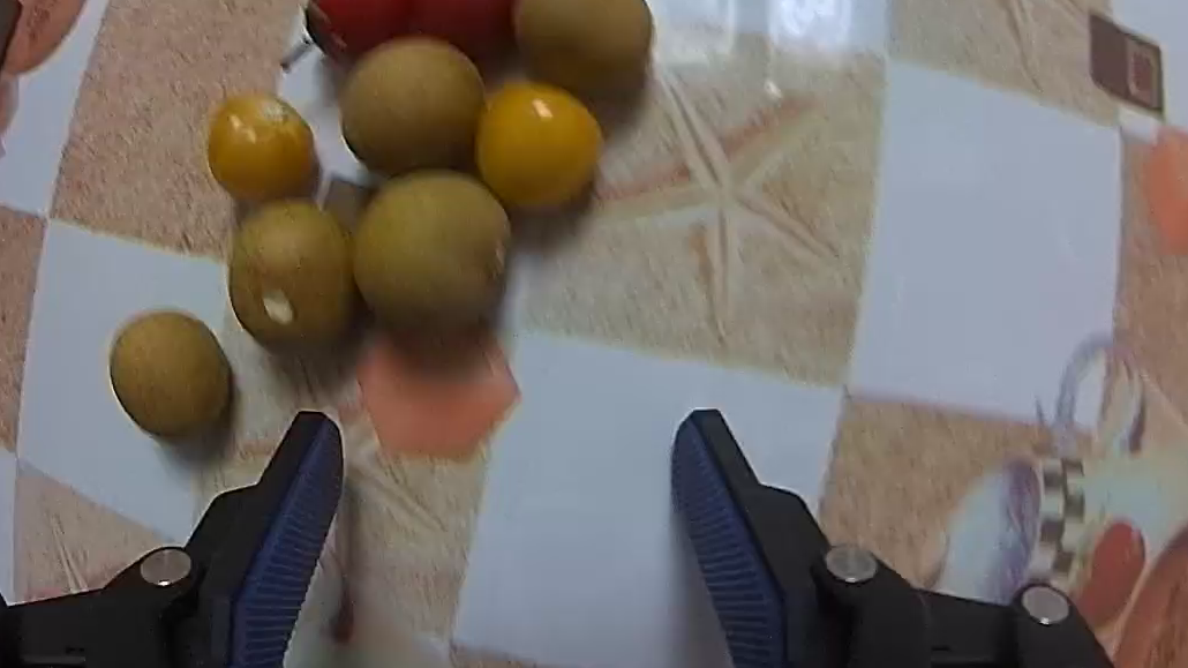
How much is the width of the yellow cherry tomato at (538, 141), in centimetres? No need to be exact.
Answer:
2 cm, roughly.
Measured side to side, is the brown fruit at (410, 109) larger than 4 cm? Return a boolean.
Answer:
false
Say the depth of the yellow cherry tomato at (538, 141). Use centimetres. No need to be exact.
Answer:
It's about 12 cm away.
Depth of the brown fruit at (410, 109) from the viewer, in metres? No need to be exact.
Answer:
It's 0.12 m away.
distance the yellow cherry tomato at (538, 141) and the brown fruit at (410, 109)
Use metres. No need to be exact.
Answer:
I get 0.02 m.
